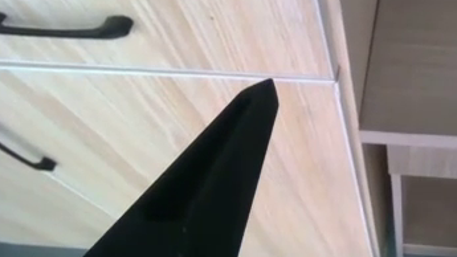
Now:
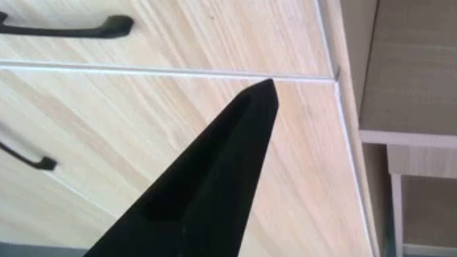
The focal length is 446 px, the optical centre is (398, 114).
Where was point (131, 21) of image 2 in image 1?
[131, 22]
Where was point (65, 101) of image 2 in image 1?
[64, 101]
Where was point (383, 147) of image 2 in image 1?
[383, 148]
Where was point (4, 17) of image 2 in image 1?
[3, 18]
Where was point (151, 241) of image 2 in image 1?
on the gripper
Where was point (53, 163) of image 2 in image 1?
[53, 164]
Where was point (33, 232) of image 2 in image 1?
[33, 232]
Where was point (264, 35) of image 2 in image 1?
[263, 35]
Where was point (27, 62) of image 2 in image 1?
[26, 63]
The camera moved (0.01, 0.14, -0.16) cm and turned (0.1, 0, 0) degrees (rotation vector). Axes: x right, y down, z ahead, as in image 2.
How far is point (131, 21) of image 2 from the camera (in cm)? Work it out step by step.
Same point in image 1: (131, 22)
Lens distortion: small
Without the rotation = (131, 22) rotated by (-0.1, 0, 0) degrees = (131, 23)
Disparity in y = 23 - 21 = 2 px, too small to triangulate
Estimated depth ~ 35.5 cm
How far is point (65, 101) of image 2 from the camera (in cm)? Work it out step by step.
Same point in image 1: (64, 101)
Lens distortion: small
Without the rotation = (64, 101) rotated by (-0.1, 0, 0) degrees = (64, 102)
Disparity in x = 64 - 65 = -1 px, too small to triangulate
Estimated depth ~ 46.9 cm
